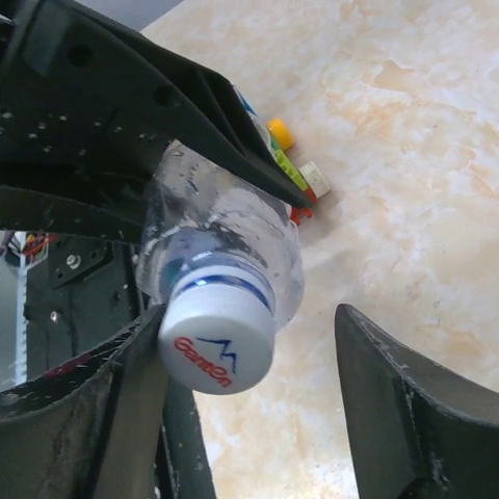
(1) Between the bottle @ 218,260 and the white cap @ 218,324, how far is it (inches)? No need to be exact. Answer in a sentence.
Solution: The distance of the white cap @ 218,324 from the bottle @ 218,260 is about 1 inch.
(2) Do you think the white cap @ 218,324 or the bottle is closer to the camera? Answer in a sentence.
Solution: From the camera's viewpoint, the closer of the white cap @ 218,324 and the bottle is the white cap.
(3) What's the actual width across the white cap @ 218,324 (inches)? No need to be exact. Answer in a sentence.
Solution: Width-wise, the white cap @ 218,324 comes in at 1 inch.
